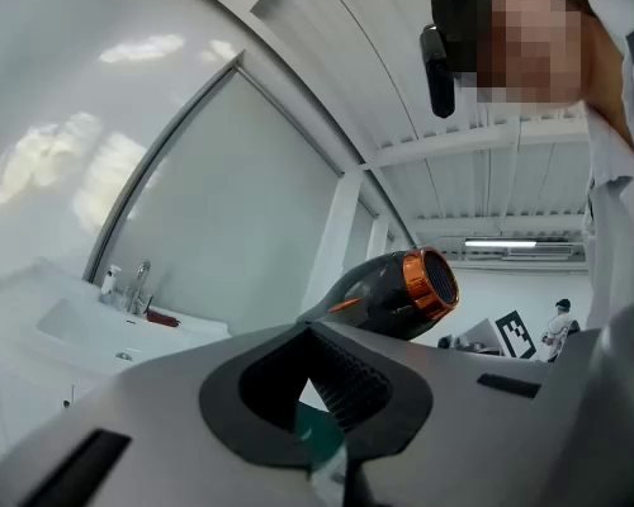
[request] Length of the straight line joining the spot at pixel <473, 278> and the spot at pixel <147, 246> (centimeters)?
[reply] 534.3
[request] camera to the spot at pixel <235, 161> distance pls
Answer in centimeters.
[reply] 118.8
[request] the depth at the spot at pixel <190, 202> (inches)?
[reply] 39.2
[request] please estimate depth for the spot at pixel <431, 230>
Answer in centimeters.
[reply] 316.4
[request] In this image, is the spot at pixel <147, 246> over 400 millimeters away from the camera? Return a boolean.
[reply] True
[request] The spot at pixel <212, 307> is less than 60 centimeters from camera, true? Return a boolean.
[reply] False
